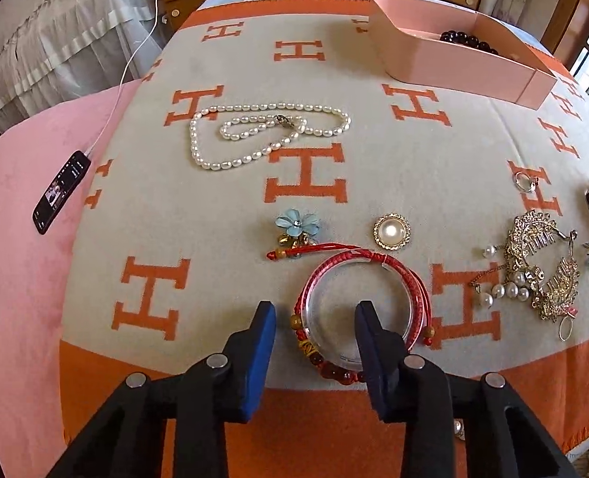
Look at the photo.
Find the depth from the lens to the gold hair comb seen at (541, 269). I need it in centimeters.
It's about 12.1 centimeters away.
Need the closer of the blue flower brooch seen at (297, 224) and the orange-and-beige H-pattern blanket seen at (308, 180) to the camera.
The blue flower brooch.
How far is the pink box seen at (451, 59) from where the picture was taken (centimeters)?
The pink box seen at (451, 59) sits about 15.7 centimeters away.
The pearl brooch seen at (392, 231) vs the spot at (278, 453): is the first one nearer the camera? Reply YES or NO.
NO
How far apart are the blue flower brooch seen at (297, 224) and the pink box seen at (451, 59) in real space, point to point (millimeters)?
184 millimeters
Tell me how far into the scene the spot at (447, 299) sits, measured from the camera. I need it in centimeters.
I'd say 12.3 centimeters.
